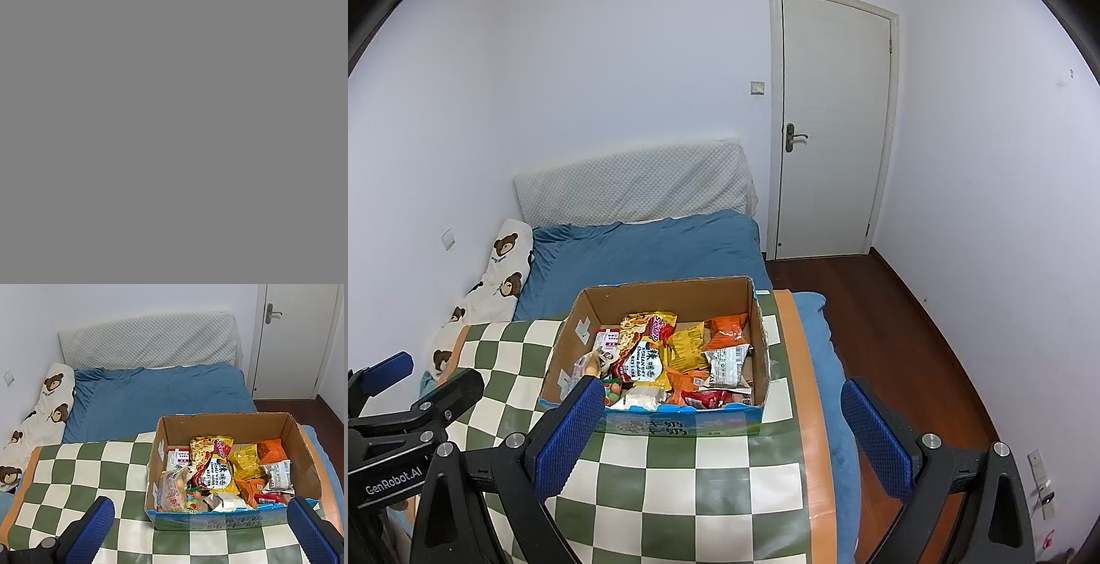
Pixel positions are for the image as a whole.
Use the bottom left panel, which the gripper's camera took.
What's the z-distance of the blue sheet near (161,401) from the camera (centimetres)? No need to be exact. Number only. 138
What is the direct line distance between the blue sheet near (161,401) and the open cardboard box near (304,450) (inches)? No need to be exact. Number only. 42
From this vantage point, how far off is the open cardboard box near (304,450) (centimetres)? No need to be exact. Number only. 40
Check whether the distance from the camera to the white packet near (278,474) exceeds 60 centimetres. no
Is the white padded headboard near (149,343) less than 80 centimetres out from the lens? no
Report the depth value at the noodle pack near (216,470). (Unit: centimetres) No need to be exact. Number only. 47
